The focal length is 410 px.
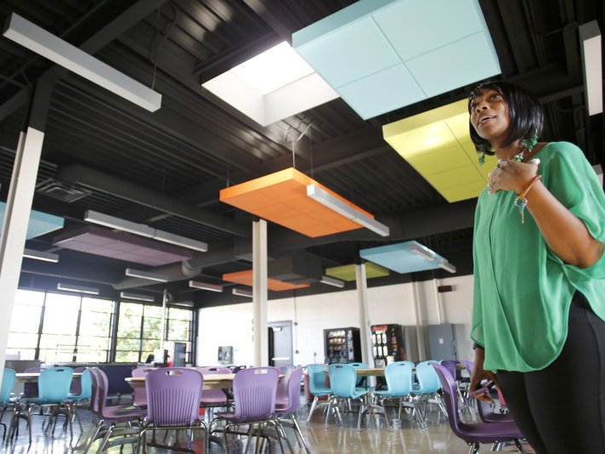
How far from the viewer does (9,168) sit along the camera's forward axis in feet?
24.4

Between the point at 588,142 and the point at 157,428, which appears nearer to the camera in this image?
the point at 157,428

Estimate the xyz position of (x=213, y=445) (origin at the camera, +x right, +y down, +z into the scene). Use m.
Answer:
(-1.06, 2.61, 4.97)

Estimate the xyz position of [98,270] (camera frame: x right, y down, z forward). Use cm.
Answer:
(-671, 144, 1386)

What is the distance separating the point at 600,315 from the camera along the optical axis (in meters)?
0.60

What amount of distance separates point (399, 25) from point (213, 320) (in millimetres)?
16484

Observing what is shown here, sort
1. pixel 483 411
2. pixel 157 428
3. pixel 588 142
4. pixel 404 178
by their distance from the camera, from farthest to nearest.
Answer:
pixel 404 178, pixel 588 142, pixel 157 428, pixel 483 411

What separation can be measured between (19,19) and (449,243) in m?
12.3

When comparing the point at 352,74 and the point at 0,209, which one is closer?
the point at 352,74

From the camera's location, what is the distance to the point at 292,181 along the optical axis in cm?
579

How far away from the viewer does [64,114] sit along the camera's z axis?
5.82 m

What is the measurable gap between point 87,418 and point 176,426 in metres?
6.38

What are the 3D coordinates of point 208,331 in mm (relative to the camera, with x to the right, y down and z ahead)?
(-4081, 4571, 18164)

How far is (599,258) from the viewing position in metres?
0.61

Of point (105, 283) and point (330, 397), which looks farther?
point (105, 283)

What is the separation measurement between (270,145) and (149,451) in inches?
178

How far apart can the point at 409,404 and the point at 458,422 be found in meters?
5.44

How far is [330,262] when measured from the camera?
14112 millimetres

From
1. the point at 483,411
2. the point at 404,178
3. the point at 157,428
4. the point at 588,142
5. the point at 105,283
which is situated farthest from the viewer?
the point at 105,283

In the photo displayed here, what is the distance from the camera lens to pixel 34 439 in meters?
5.55

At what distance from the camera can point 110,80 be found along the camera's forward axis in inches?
146

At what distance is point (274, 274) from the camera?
1212 centimetres

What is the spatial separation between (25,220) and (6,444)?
2.96 m
